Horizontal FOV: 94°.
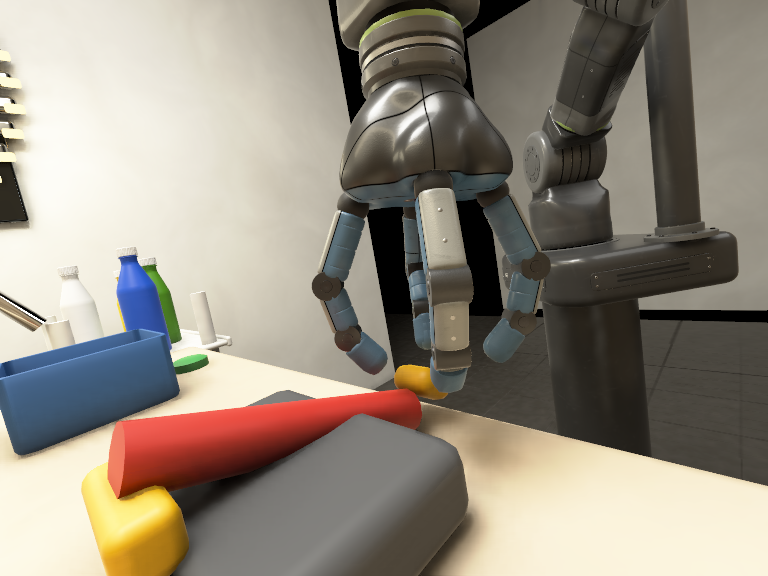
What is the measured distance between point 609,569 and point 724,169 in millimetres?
3384

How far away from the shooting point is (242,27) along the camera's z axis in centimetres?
178.0

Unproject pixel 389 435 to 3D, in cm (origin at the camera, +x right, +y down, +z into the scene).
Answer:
(0.2, 6.3, 15.3)

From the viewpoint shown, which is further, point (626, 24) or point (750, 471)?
point (750, 471)

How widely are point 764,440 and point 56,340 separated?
80.35 inches

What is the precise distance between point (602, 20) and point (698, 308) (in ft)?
10.282

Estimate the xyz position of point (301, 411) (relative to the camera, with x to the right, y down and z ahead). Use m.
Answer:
(-0.037, 0.055, 0.160)

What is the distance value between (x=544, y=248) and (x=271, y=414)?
662 mm

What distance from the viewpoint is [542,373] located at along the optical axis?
211.3cm

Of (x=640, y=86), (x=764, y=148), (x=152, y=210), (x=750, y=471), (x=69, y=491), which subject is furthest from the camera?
(x=640, y=86)

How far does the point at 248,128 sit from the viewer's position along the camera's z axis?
1.783 m

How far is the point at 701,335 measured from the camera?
2251 mm

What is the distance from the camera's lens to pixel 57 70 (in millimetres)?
1288

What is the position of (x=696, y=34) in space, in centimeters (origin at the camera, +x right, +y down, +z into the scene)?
(210.2, -170.6, 242.4)

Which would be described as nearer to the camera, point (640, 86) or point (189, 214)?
point (189, 214)

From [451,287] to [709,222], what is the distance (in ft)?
11.075

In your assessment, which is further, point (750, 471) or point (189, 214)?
point (189, 214)

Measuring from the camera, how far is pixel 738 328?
2257mm

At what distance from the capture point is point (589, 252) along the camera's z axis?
56.4 cm

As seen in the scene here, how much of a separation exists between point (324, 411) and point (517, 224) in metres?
0.147

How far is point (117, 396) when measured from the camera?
1.056 feet

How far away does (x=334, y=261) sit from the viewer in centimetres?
21.0

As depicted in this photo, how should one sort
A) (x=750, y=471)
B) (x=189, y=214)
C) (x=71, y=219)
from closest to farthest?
(x=750, y=471) < (x=71, y=219) < (x=189, y=214)
